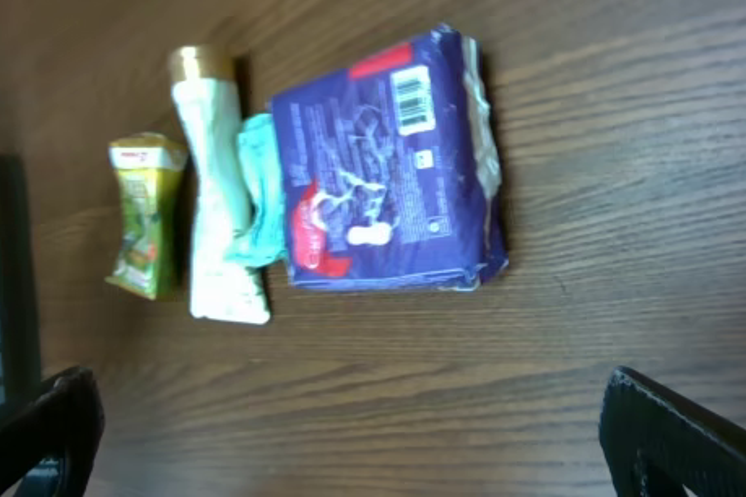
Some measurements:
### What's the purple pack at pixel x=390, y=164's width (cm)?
Probably around 12 cm.

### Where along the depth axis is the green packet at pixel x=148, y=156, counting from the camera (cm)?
Looks like 43 cm.

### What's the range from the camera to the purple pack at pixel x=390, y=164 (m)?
Estimated at 0.28 m.

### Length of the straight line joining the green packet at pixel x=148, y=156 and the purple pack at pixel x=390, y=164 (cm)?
24 cm or so.

